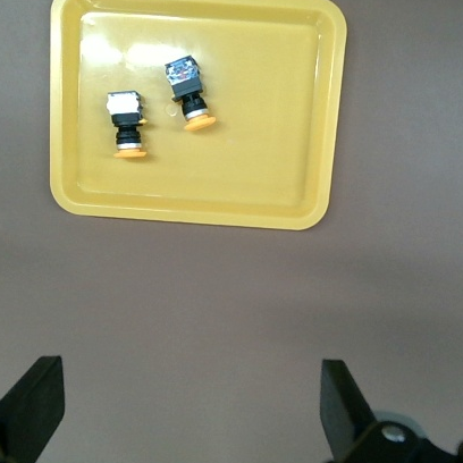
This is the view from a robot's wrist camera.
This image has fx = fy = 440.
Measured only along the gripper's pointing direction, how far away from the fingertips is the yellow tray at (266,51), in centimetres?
38.2 cm
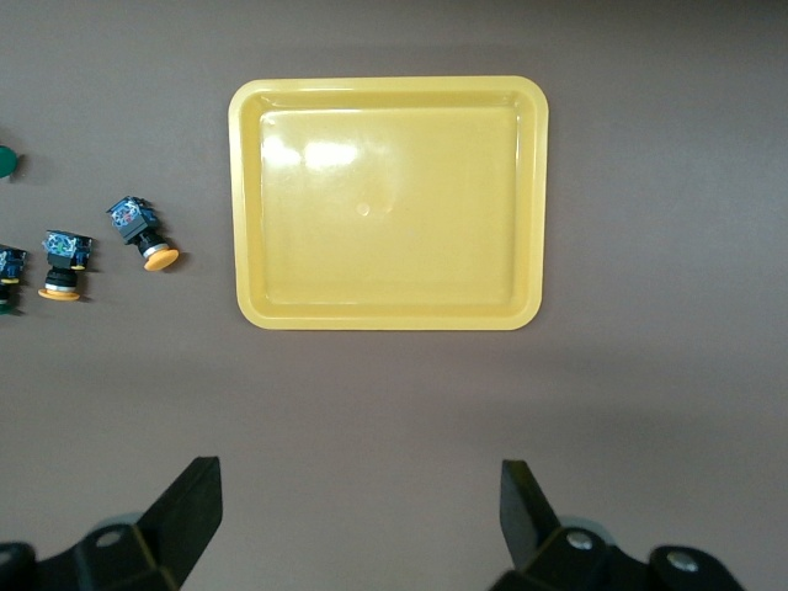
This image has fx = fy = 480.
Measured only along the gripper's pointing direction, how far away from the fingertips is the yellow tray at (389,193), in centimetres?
38.4 cm
